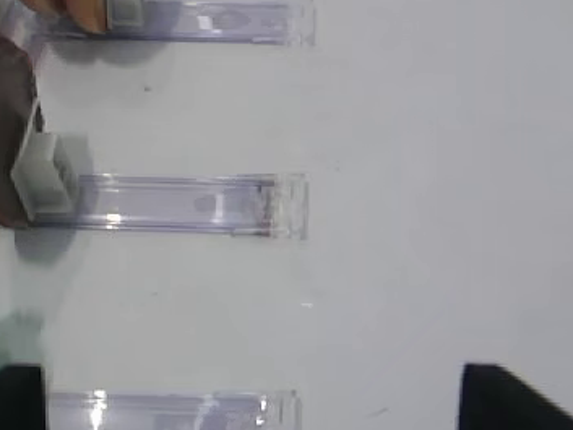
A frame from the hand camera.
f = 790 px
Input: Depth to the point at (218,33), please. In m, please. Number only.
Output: 0.496
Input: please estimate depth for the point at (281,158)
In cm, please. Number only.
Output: 43.0
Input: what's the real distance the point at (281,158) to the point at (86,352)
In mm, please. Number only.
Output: 149
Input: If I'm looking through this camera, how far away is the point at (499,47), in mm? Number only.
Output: 488
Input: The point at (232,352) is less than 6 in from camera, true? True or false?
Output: false
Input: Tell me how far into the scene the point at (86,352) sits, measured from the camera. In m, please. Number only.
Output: 0.352
